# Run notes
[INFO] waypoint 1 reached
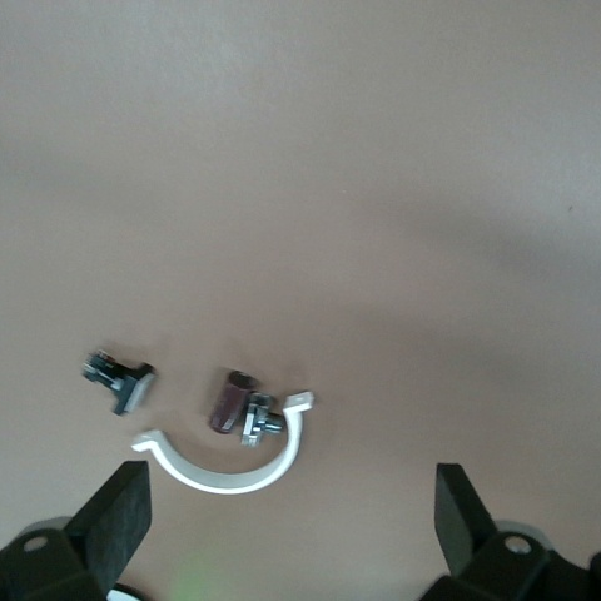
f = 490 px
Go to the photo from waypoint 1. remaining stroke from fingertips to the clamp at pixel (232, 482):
36.0 cm
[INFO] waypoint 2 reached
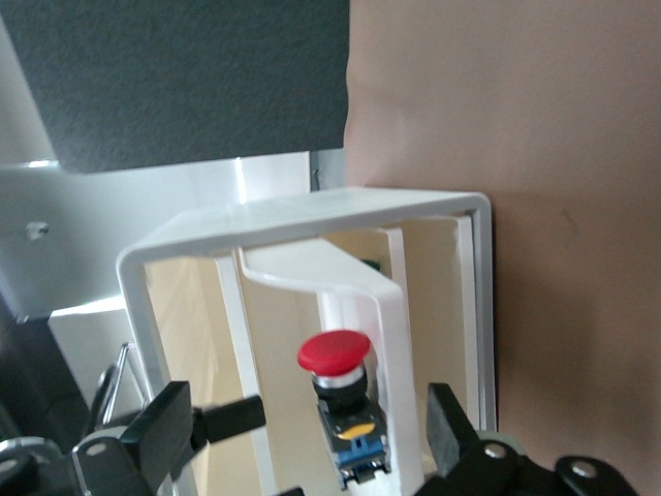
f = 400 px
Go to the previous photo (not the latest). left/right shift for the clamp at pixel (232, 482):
9.1 cm to the left
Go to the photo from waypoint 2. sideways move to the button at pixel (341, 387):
1.4 cm to the right
